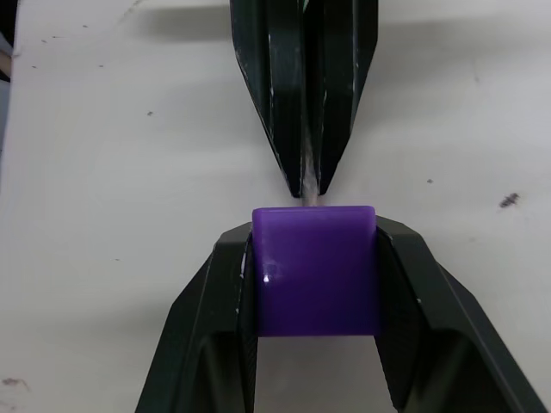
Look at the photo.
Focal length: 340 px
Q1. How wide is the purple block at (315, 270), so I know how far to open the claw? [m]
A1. 0.027

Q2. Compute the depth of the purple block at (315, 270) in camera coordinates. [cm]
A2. 7.7

